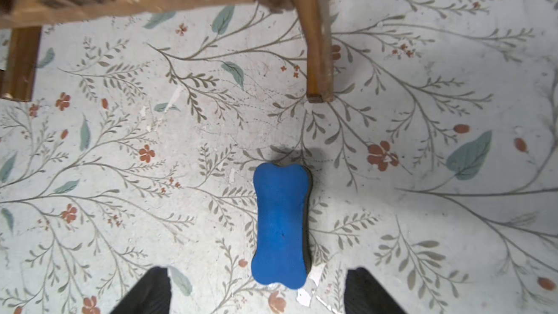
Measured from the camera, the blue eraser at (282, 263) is 17.6 cm away.
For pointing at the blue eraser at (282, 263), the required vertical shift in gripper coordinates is down.
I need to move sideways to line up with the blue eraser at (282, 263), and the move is 1.3 cm right.
